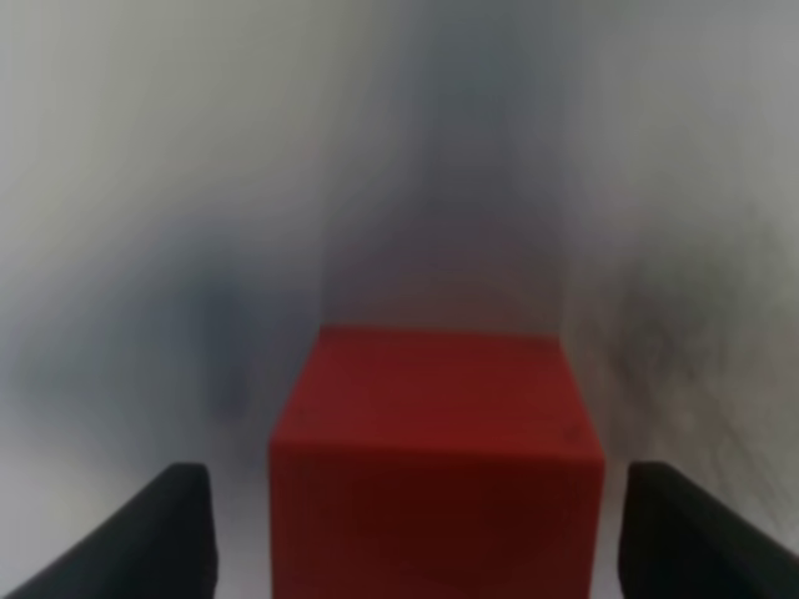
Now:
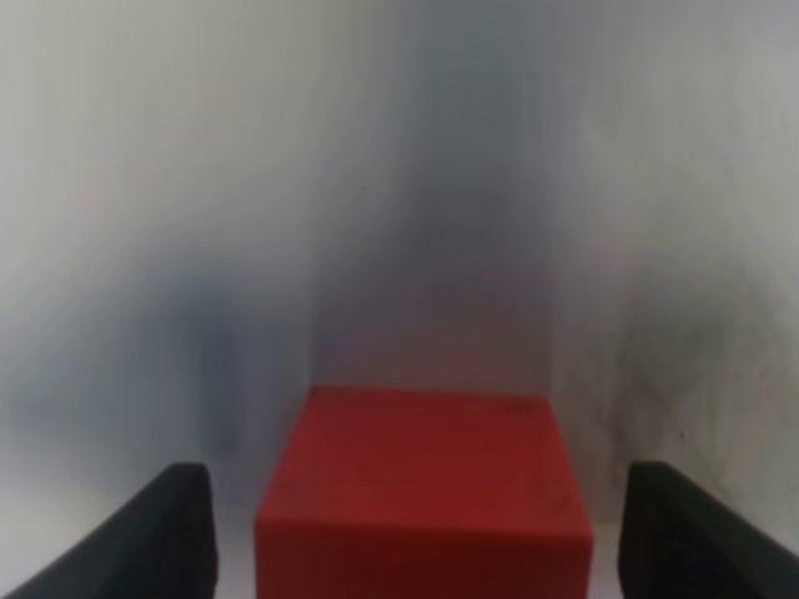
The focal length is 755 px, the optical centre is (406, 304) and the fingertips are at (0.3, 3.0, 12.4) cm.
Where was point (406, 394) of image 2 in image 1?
[416, 336]
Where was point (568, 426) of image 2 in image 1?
[577, 365]
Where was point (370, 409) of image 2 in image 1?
[380, 349]
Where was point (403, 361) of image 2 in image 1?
[414, 303]
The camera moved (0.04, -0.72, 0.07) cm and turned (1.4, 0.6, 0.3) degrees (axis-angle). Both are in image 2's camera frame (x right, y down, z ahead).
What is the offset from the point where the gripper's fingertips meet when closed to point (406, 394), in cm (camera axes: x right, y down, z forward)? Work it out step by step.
In image 1: (416, 336)
Lens distortion: small
With the camera's turn undone = (416, 336) rotated by (-1.4, -0.6, -0.3) degrees = (408, 354)
Parallax in y = 354 - 394 = -40 px
Pixels from centre = 354 - 304 = 50 px
Depth = (focal length · move down - pixels from centre · move ahead) / parallax = (755 · (-0.72) - 50 · 0.07) / (-40) = (-543.6 - 3.5) / (-40) = -547.1 / (-40) = 13.7 cm
Right of the camera = (x - centre x) · depth / focal length = (406 - 406) · 13.7 / 755 = 0.0 cm
Down from the camera = (y - centre y) · depth / focal length = (394 - 304) · 13.7 / 755 = 1.6 cm
Offset = (right, down, depth) - fingertips = (0.0, 1.6, 13.7) - (0.3, 3.0, 12.4) = (-0.3, -1.4, 1.3) cm
If I closed now, would that point be between the fingertips? no
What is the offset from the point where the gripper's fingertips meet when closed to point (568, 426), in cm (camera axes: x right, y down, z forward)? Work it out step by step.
In image 1: (577, 365)
Lens distortion: small
With the camera's turn undone = (577, 365) rotated by (-1.4, -0.6, -0.3) degrees = (569, 383)
Parallax in y = 383 - 426 = -43 px
Pixels from centre = 383 - 304 = 79 px
Depth = (focal length · move down - pixels from centre · move ahead) / parallax = (755 · (-0.72) - 79 · 0.07) / (-43) = (-543.6 - 5.53) / (-43) = -549.13 / (-43) = 12.8 cm
Right of the camera = (x - centre x) · depth / focal length = (568 - 406) · 12.8 / 755 = 2.7 cm
Down from the camera = (y - centre y) · depth / focal length = (426 - 304) · 12.8 / 755 = 2.1 cm
Offset = (right, down, depth) - fingertips = (2.7, 2.1, 12.8) - (0.3, 3.0, 12.4) = (2.4, -0.9, 0.4) cm
If I closed now, would that point be between the fingertips? maybe
